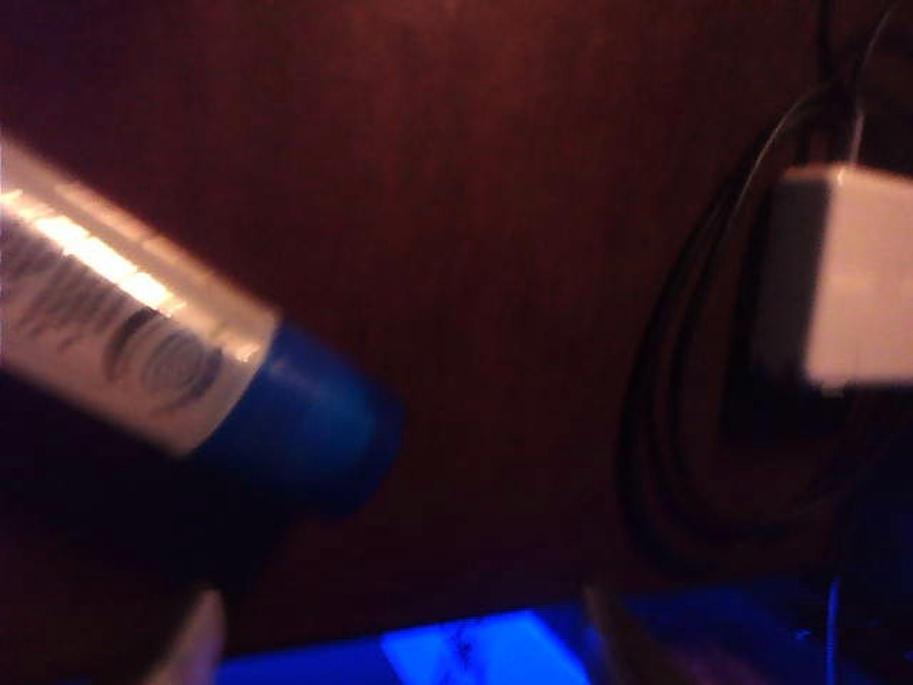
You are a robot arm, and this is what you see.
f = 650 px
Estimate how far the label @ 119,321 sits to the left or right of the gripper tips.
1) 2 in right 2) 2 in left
2)

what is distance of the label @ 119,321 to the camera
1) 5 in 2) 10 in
1)

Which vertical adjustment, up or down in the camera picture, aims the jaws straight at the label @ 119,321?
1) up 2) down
1)

